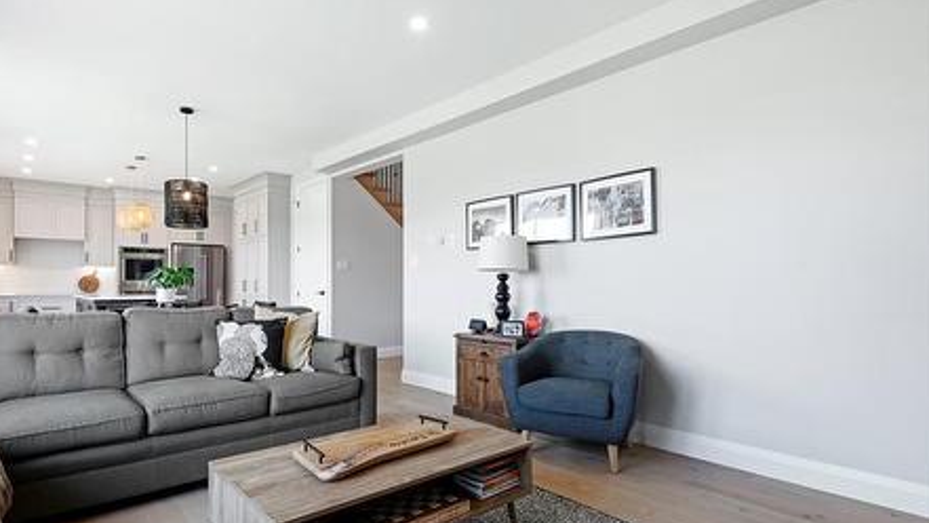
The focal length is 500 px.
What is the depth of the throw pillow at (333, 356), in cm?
317.0
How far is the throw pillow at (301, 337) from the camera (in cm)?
326.2
